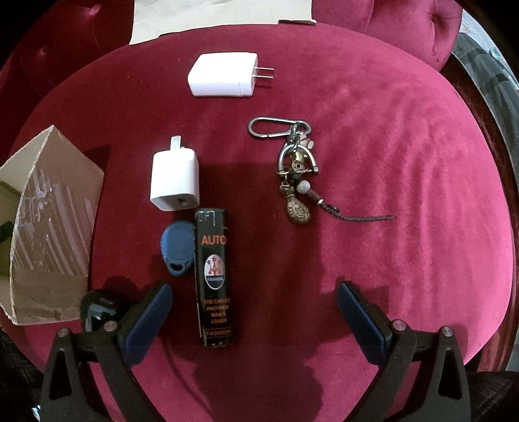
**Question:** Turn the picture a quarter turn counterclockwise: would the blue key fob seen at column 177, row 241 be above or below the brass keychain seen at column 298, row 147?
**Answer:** below

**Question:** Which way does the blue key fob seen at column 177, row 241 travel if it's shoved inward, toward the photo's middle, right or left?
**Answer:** right

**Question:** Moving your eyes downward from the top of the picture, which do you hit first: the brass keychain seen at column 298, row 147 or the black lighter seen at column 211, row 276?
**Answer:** the brass keychain

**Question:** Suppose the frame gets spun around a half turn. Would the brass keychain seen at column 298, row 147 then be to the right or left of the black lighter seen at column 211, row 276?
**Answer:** left

